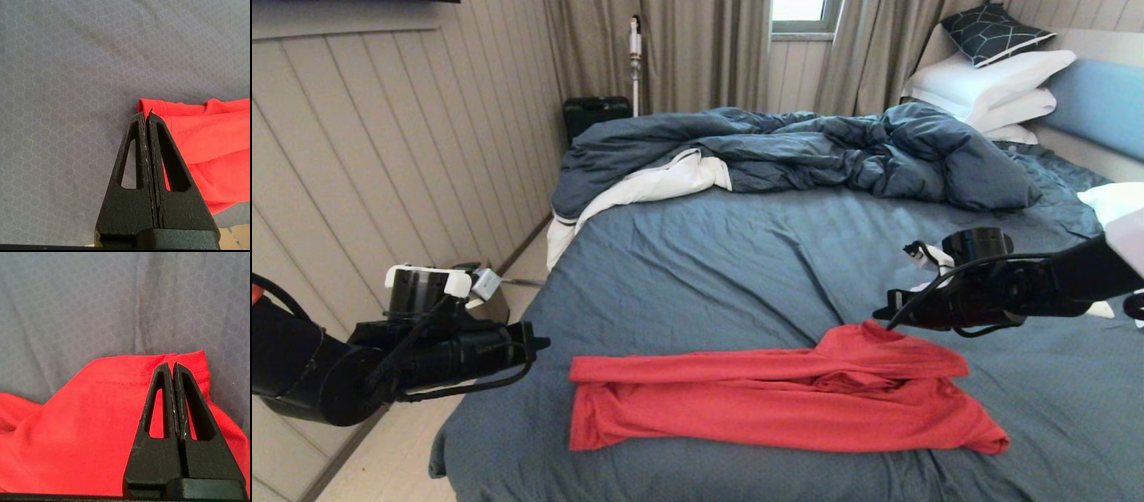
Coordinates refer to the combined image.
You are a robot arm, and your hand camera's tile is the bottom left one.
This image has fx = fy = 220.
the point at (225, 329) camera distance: 148 millimeters.
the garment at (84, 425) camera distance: 172 millimeters.
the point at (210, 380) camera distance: 155 millimeters.
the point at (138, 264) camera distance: 171 millimeters.
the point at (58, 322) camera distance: 199 millimeters.
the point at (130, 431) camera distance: 162 millimeters.
